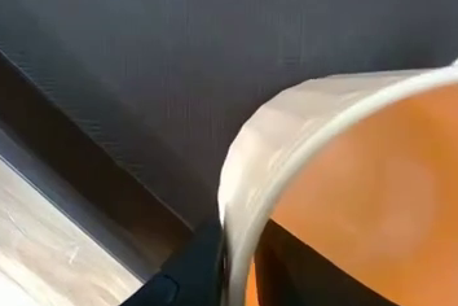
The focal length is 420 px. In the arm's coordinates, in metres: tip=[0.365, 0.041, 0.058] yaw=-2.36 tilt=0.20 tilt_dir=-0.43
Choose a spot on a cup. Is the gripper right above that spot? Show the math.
Cup: at (434, 171)
Spot straight below the gripper: (245, 241)
Gap right in the picture ≈ 0.066 m
Gap up in the picture ≈ 0.012 m
Picture right, in the arm's axes = (cos(yaw), sin(yaw)) = (cos(-2.36), sin(-2.36)) = (-0.710, -0.704)
Picture up, in the arm's axes = (-sin(yaw), cos(yaw)) = (0.704, -0.710)
Move = gap right · picture right + gap up · picture up = 0.066 · (-0.710, -0.704) + 0.012 · (0.704, -0.710) = (-0.038, -0.055) m
New position = tip + move = (0.365, 0.041) + (-0.038, -0.055) = (0.327, -0.014) m
Distance to move = √((-0.038)² + (-0.055)²) = 0.067 m
Lined up (within 0.02 m)? 0.067 ≥ 0.02, so no
